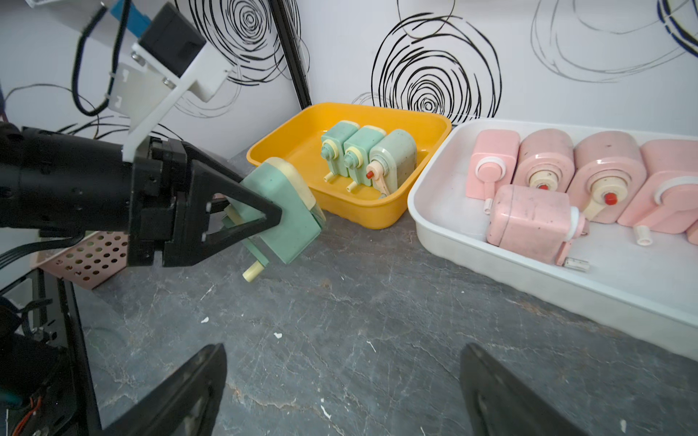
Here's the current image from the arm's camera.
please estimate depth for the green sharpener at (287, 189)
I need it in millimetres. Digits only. 221
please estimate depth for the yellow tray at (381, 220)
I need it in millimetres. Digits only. 354
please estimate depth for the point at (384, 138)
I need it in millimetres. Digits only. 384
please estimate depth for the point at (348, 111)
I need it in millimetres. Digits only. 560
